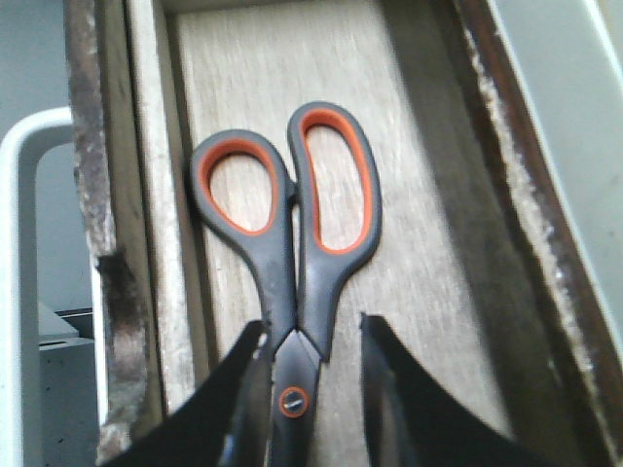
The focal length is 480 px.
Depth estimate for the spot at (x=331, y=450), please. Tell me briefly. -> 16.3 cm, roughly.
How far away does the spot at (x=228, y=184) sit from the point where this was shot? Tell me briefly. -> 18.8 cm from the camera.
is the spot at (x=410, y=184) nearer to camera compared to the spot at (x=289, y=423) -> No.
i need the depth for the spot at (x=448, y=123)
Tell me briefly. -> Roughly 20.8 cm.
